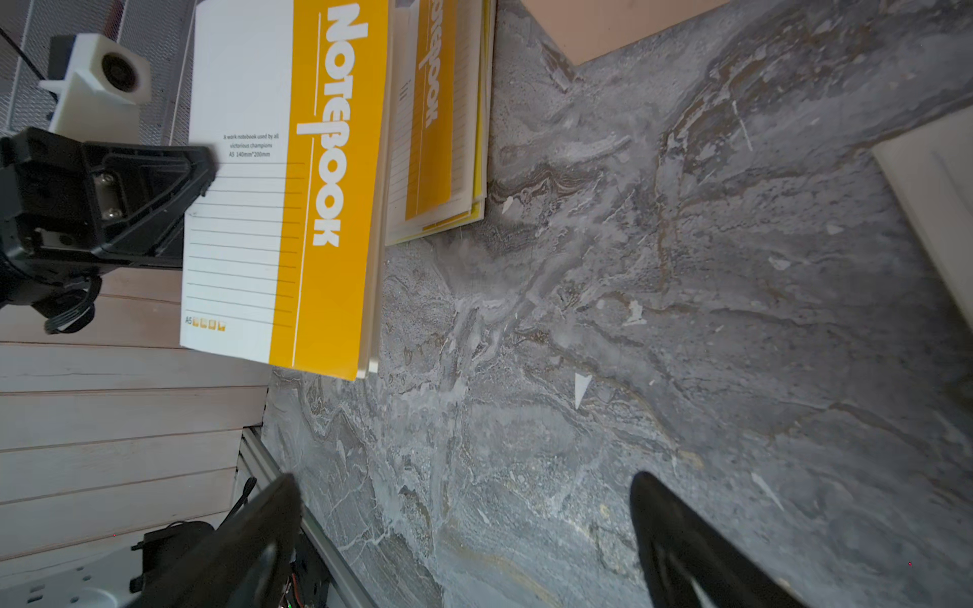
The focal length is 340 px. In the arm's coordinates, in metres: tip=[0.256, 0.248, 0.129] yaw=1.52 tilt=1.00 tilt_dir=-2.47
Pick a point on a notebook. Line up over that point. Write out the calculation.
Notebook: pixel (274, 210)
Where the gripper would land: (633, 445)
Offset right in the picture ≈ -0.134 m
Offset up in the picture ≈ 0.117 m
Picture right, in the arm's axes = (cos(yaw), sin(yaw)) = (cos(1.52), sin(1.52)) = (0.051, 0.999)
Picture up, in the arm's axes = (-sin(yaw), cos(yaw)) = (-0.999, 0.051)
Move = offset right · picture right + offset up · picture up = -0.134 · (0.051, 0.999) + 0.117 · (-0.999, 0.051) = (-0.124, -0.128) m
Target = tip + move = (0.256, 0.248) + (-0.124, -0.128) = (0.132, 0.120) m
Length of the move = √((-0.124)² + (-0.128)²) = 0.178 m
Lined up to begin with (within 0.02 m)? 0.178 ≥ 0.02, so no
